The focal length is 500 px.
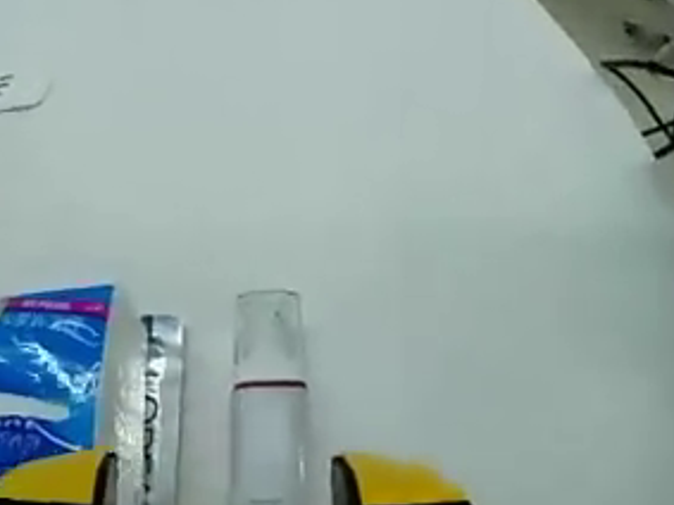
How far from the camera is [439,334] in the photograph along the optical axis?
0.237 m

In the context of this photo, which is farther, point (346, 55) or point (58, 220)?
point (346, 55)

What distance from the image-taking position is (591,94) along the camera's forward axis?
1.224 ft

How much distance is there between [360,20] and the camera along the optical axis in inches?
15.39

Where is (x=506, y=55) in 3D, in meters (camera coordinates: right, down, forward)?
(0.150, -0.159, 0.385)

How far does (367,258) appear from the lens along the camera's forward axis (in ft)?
0.842

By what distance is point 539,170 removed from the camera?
31.0cm

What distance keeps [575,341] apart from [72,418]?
0.768 ft

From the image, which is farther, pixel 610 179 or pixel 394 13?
pixel 394 13

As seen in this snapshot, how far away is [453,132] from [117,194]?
0.214 meters

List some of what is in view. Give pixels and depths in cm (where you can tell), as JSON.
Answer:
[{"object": "silver sachet", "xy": [151, 437]}, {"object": "white tube", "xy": [265, 449], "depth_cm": 17.2}]

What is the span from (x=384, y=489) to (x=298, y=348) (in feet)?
0.350

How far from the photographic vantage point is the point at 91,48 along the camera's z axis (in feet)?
1.119

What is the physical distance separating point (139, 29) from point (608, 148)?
0.383m

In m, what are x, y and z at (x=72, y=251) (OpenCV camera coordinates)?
(-0.137, 0.000, 0.237)

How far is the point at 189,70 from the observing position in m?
0.331

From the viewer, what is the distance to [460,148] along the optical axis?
0.312 meters

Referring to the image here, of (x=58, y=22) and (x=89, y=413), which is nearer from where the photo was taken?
(x=89, y=413)
